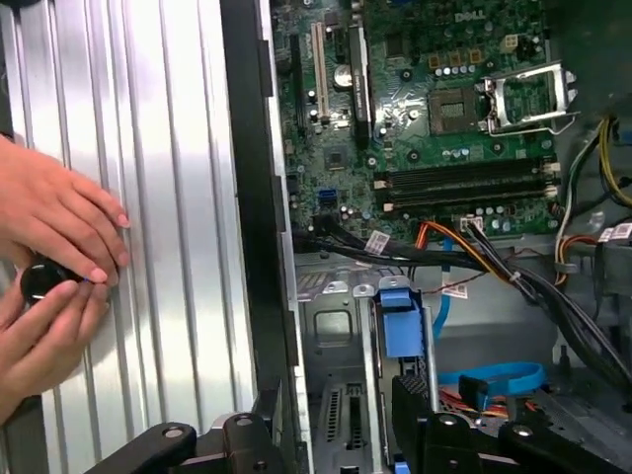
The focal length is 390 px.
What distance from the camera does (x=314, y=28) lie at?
1.155ft

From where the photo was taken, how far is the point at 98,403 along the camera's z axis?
1.363 feet

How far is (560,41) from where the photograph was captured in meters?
0.337

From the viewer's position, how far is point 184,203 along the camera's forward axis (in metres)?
0.401

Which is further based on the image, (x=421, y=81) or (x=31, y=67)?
(x=31, y=67)

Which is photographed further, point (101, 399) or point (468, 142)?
point (101, 399)

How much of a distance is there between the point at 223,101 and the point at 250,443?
360 millimetres

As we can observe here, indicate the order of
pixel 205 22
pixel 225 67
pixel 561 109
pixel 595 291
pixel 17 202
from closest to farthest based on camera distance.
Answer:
1. pixel 225 67
2. pixel 595 291
3. pixel 561 109
4. pixel 17 202
5. pixel 205 22

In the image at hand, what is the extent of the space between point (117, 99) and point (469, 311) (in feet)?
1.367

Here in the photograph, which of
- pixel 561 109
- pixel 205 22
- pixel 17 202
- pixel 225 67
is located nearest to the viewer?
pixel 225 67

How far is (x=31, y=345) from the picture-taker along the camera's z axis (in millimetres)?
345

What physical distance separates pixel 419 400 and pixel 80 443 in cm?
44.1

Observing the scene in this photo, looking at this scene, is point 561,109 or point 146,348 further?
point 146,348

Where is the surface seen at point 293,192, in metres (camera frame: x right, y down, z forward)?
(-0.018, -0.046, 0.363)

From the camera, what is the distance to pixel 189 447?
10.1 centimetres

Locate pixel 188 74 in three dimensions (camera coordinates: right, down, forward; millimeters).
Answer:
(-128, -170, 397)

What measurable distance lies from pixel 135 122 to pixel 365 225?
0.260 m

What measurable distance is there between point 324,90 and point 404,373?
250 millimetres

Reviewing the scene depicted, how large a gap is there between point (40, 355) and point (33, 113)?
255mm

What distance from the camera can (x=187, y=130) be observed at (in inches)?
15.70

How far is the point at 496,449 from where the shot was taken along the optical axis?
0.355 ft

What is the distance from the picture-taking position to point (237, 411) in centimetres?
40.1

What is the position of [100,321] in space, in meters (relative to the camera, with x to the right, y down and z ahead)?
(-0.226, 0.085, 0.412)
